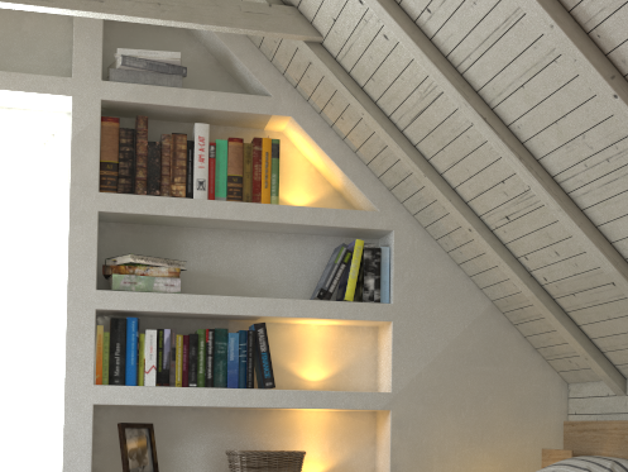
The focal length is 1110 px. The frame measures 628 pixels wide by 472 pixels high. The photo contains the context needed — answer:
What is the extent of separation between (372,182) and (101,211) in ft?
3.14

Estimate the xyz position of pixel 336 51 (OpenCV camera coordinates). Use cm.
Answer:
(8, -56, 357)

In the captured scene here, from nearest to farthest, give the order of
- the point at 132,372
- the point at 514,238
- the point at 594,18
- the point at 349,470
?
the point at 594,18
the point at 514,238
the point at 132,372
the point at 349,470

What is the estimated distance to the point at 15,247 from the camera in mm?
4164

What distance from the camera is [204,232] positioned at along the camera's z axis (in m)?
4.14

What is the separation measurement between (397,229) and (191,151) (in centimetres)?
78

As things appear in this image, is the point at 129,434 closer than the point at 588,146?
No

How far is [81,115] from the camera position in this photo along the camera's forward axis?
3924mm

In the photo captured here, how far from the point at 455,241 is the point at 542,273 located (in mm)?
462

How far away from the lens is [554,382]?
4094mm

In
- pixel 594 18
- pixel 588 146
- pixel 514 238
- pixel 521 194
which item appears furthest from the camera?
pixel 514 238

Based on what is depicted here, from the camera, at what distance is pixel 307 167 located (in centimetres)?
426

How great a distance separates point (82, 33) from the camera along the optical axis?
13.0ft

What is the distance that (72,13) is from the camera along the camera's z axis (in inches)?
136

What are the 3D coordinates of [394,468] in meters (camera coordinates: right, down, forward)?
(0.29, 0.83, 3.93)

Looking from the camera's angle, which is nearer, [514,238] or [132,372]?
[514,238]

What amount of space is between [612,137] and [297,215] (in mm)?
1558

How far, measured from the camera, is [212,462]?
4.01m

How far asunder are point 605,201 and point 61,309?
2012mm

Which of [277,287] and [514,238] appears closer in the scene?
[514,238]

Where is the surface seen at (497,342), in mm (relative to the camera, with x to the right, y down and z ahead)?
(679, 391, 4077)

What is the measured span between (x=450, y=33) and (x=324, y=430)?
174 centimetres

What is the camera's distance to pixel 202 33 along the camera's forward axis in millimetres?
4156
